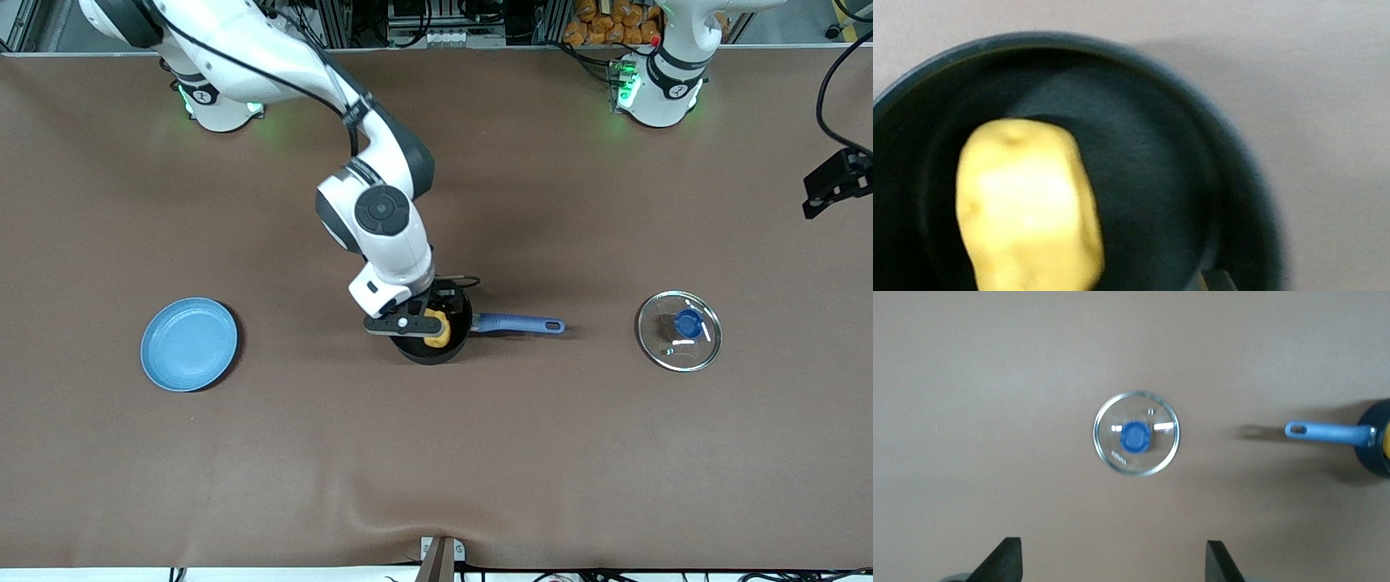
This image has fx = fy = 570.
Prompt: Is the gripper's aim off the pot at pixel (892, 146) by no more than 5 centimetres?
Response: no

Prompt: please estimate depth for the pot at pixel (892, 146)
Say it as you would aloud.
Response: twenty-four centimetres

